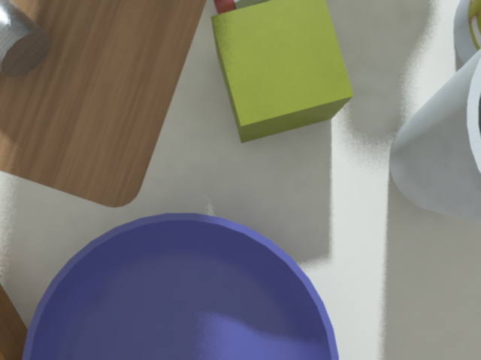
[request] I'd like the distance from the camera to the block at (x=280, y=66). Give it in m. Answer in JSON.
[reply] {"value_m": 0.183}
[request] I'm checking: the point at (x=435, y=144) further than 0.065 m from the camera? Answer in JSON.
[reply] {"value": true}
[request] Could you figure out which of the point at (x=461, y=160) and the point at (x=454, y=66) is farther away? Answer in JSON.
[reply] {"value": "point at (x=454, y=66)"}
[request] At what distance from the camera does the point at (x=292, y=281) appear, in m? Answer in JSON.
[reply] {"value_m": 0.198}
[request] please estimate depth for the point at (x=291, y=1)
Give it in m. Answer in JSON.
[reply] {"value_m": 0.185}
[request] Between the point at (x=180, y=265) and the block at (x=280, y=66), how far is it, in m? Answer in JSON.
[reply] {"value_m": 0.100}
